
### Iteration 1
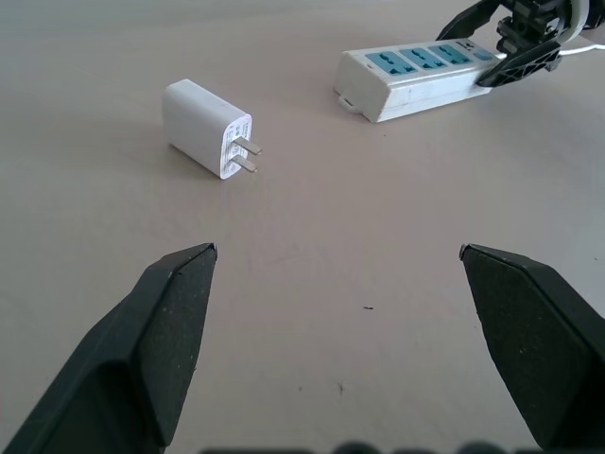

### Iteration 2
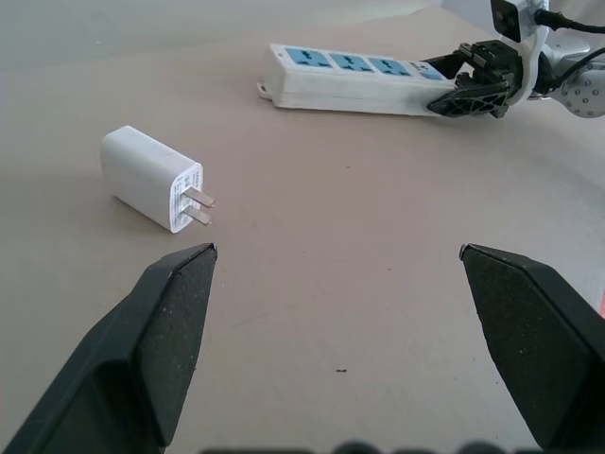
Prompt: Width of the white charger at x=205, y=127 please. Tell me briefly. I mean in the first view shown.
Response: Maybe 54 millimeters.

